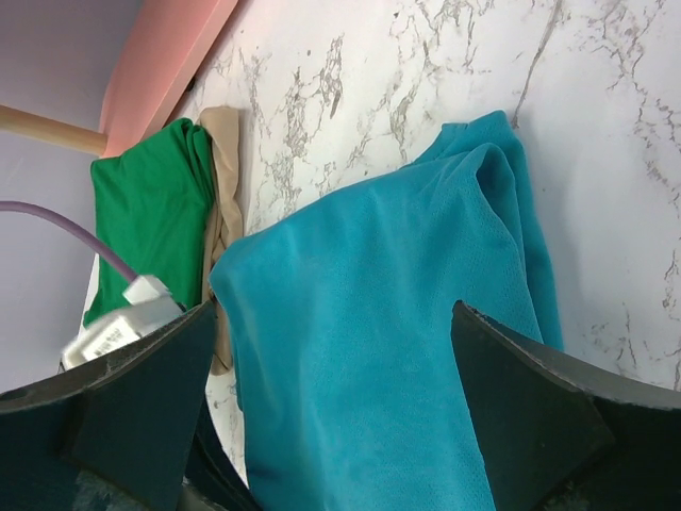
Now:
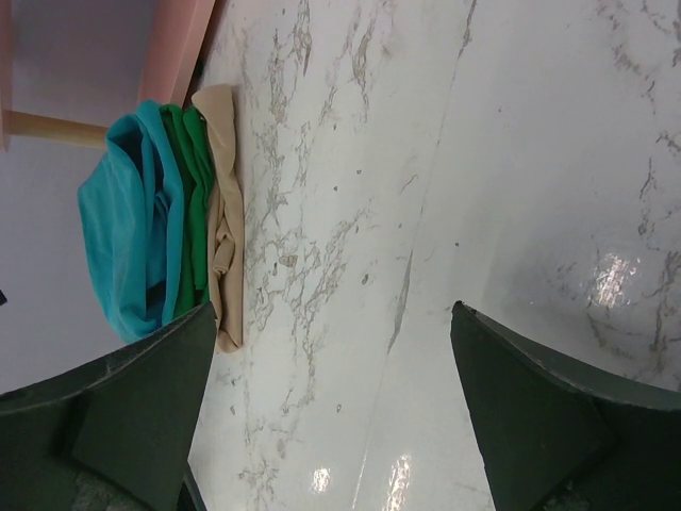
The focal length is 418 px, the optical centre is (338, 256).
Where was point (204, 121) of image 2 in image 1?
[211, 141]
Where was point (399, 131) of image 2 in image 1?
hidden
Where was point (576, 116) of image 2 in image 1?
[613, 207]
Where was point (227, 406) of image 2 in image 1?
hidden
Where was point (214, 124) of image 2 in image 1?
[221, 145]
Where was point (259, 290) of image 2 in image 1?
hidden
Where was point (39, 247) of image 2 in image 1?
out of view
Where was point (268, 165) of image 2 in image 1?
[279, 194]
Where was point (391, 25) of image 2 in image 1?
[435, 94]
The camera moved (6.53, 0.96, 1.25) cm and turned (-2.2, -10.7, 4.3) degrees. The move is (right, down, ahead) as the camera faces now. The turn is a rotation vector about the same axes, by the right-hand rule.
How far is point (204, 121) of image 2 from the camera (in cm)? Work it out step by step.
In image 1: (211, 141)
Lens distortion: small
Without the rotation = (211, 141) rotated by (2.2, 10.7, -4.3) degrees = (283, 135)
Shift in x = 283 − 204 = 79 px
Pixels from centre = 283 − 338 = -55 px
Depth = (focal length × move right − pixels from centre × move ahead) ÷ shift = (418 × 6.53 − (-55) × 1.25) ÷ 79 = (2729.54 − (-68.75)) ÷ 79 = 2798.29 ÷ 79 = 35.4 cm
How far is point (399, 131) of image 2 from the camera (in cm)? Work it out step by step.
In image 1: hidden, so can't triangulate
Depth by eye ≈ 20.4 cm
